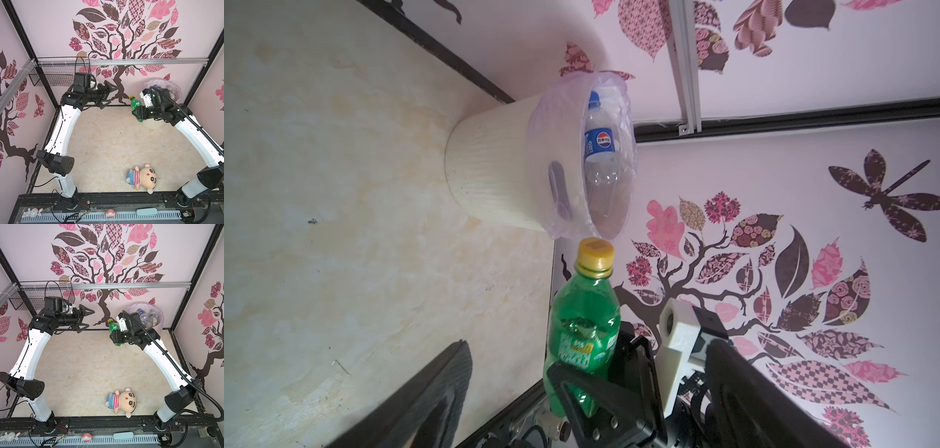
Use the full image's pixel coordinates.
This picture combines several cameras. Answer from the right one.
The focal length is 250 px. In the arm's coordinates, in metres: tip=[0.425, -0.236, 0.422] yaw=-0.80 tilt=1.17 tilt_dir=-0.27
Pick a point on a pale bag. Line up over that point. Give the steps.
Pale bag: pixel (553, 128)
Spot straight below the gripper: (240, 268)
Error right in the picture ≈ 0.205 m
Error up in the picture ≈ 0.165 m
Picture right, in the arm's axes = (cos(yaw), sin(yaw)) = (cos(-0.80), sin(-0.80)) = (0.697, -0.717)
Picture up, in the arm's axes = (-sin(yaw), cos(yaw)) = (0.717, 0.697)
Move = error right × picture right + error up × picture up = 0.205 × (0.697, -0.717) + 0.165 × (0.717, 0.697) = (0.261, -0.032) m
Target = tip + move = (0.425, -0.236) + (0.261, -0.032) = (0.686, -0.268) m
Length of the move = √(0.261² + (-0.032)²) = 0.263 m
Lined up before moving (within 0.02 m)? 0.263 ≥ 0.02, so no
